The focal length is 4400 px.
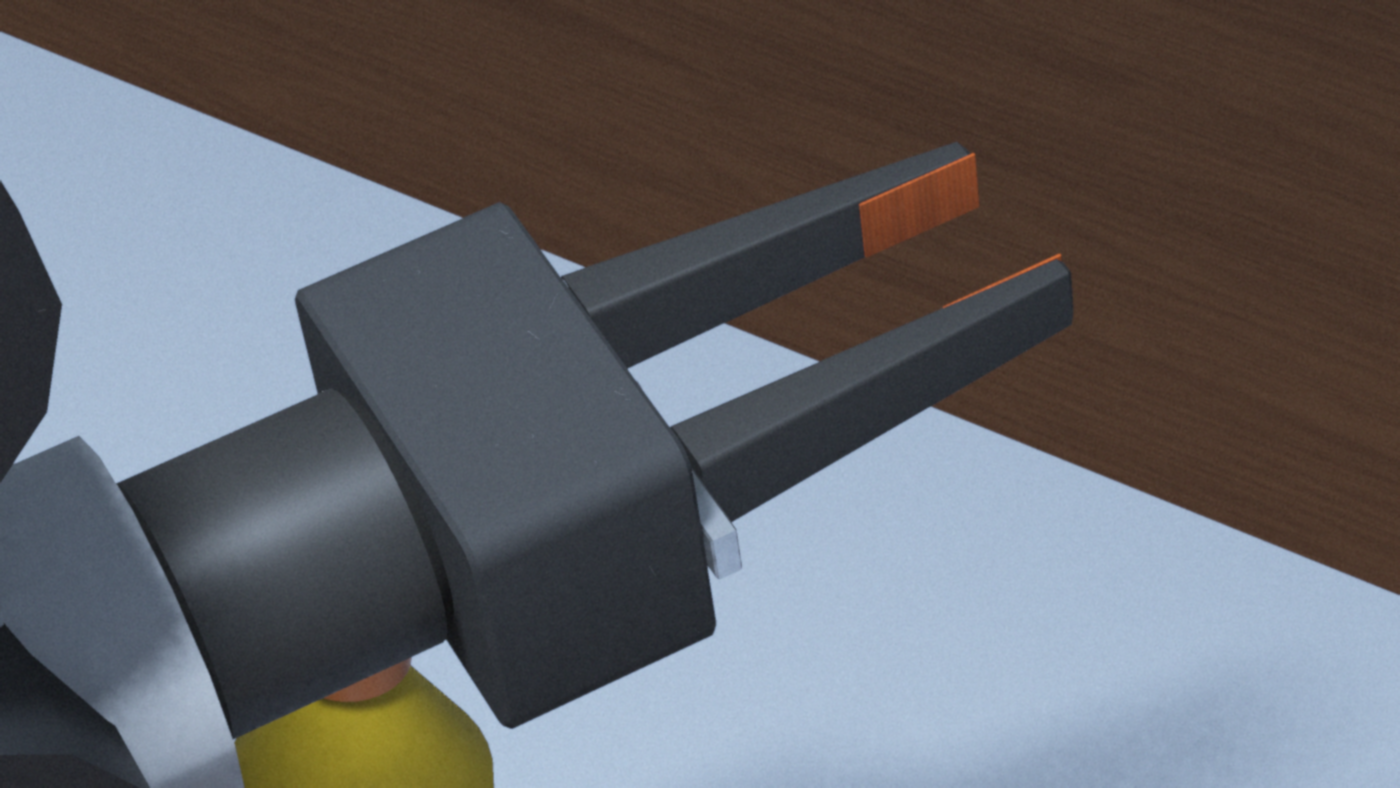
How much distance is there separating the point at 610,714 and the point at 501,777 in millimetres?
40

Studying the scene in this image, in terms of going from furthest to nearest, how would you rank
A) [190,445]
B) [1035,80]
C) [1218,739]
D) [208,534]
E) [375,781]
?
[1035,80] > [190,445] > [1218,739] > [375,781] > [208,534]

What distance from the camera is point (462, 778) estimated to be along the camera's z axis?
1.092 metres

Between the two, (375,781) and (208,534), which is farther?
(375,781)

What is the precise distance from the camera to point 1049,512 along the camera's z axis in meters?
1.360

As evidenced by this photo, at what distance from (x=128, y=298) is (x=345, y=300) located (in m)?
0.543

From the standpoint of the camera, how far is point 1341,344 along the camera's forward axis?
2350mm

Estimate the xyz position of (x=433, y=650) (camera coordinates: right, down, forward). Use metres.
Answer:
(-0.080, 0.077, 1.314)

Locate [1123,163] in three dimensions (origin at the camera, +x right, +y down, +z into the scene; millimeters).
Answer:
(237, -129, 2463)

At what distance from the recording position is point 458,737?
1096 mm

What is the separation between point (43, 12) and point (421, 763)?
154.3 centimetres

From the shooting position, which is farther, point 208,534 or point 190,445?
point 190,445

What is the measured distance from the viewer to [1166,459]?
228.2 cm

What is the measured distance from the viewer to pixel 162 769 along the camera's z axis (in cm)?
85.5

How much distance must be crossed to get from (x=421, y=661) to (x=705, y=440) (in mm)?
435

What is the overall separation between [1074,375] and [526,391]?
4.823 ft

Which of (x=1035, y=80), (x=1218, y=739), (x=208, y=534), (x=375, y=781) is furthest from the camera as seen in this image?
(x=1035, y=80)

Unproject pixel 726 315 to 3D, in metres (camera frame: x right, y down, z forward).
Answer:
(0.006, -0.017, 0.938)

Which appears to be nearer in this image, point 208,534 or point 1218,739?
point 208,534

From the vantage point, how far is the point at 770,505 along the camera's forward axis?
53.62 inches

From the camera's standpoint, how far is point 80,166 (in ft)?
4.865

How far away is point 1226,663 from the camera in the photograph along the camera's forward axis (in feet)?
4.306

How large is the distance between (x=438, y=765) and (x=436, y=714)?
0.51 inches
